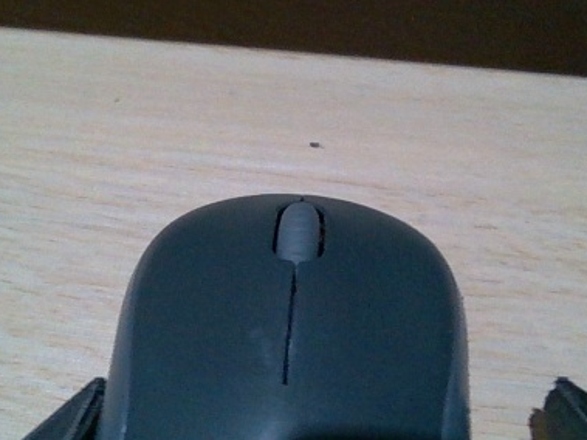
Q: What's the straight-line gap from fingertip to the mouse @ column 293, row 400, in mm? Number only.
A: 18
